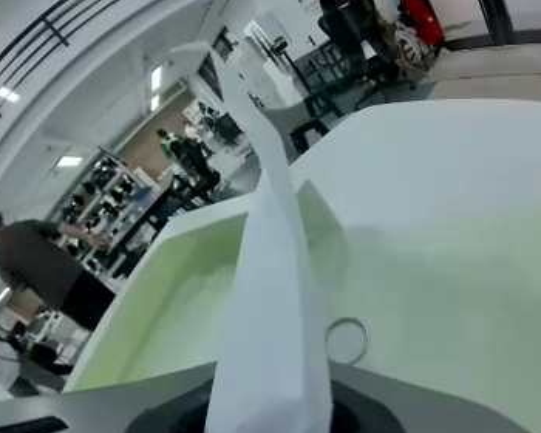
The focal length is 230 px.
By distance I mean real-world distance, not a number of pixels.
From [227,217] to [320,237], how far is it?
0.08 m

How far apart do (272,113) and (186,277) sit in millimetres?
1157

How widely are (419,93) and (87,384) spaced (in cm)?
262.1

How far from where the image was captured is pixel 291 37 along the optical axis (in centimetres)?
327.4

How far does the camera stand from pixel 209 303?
226 mm

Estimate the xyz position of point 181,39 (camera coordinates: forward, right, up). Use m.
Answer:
(3.934, -1.731, 3.524)

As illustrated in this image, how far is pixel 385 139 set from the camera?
0.24m

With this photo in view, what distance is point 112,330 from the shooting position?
7.96 inches

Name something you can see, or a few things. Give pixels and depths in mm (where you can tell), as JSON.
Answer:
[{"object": "paper", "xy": [271, 296]}, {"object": "tray", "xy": [161, 302], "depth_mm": 252}, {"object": "small metal ring", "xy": [343, 342]}]

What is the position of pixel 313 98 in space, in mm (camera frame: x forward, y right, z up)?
(1221, 231, 654)

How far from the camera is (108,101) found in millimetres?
3586

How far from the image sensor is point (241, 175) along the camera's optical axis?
3.29 meters

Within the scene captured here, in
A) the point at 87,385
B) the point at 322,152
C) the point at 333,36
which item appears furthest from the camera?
the point at 333,36

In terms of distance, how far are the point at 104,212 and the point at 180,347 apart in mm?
3586

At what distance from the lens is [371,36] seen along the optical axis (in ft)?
5.49

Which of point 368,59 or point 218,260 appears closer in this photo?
point 218,260

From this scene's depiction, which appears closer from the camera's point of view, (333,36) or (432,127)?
(432,127)

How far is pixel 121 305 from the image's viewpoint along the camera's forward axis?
215 millimetres
